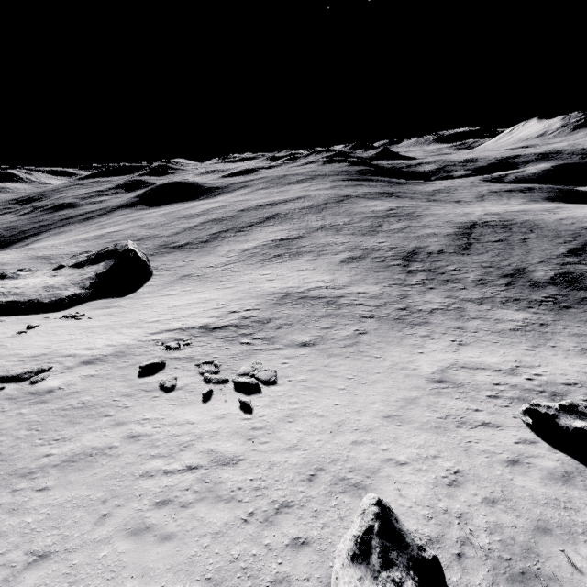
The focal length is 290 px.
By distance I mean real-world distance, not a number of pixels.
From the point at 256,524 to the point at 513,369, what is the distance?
55.2 feet

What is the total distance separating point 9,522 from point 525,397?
2008 centimetres

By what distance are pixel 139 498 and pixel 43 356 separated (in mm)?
14056

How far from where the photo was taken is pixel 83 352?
1812cm

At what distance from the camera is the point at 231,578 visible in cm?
660

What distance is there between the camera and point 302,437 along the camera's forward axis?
11.1 meters

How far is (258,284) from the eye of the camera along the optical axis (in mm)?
33000

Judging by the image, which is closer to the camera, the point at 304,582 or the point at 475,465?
the point at 304,582

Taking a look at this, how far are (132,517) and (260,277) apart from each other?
2940cm

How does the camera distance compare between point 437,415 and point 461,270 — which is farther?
point 461,270

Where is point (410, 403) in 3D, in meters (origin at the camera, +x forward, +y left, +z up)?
(13.54, -5.39, -5.06)

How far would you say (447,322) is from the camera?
915 inches

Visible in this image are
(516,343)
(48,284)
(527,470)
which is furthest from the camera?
(48,284)

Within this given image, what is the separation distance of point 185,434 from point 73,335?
15769 mm

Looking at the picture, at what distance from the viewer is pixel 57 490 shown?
871cm

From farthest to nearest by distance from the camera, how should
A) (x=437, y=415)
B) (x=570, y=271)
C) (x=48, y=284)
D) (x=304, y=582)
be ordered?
(x=48, y=284) > (x=570, y=271) > (x=437, y=415) > (x=304, y=582)

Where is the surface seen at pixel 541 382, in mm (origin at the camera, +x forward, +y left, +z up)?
(15836, -13386, -4825)

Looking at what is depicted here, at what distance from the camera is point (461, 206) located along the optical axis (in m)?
73.3

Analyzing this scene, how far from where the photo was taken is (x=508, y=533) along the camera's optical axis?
7.86m

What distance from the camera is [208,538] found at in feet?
24.3

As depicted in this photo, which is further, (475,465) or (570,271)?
(570,271)

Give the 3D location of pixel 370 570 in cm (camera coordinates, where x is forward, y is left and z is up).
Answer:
(501, -131, -474)

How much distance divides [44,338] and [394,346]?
24098mm
